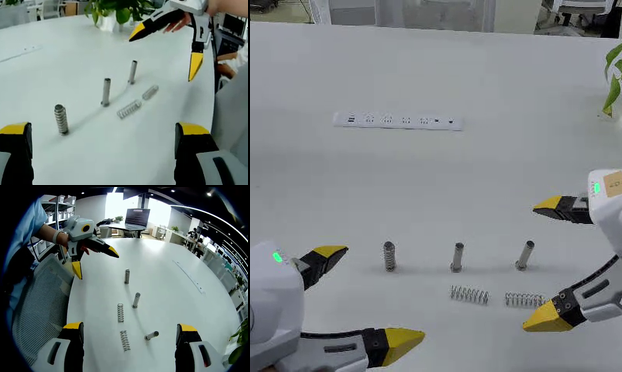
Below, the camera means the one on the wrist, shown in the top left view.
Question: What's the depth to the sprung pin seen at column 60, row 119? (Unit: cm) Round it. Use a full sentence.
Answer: The distance from the camera to the sprung pin seen at column 60, row 119 is 17 cm.

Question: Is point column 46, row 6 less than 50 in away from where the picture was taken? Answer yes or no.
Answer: no

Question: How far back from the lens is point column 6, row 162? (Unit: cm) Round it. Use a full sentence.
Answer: Relative to the camera, point column 6, row 162 sits at a depth of 5 cm.

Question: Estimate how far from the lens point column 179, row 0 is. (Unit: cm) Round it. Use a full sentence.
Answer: The depth of point column 179, row 0 is 20 cm.

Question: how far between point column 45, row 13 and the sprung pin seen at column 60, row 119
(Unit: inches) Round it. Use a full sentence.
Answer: The vector from point column 45, row 13 to the sprung pin seen at column 60, row 119 has a length of 128 in.

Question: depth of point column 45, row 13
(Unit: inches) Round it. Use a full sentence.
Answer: The distance from the camera to point column 45, row 13 is 92 in.

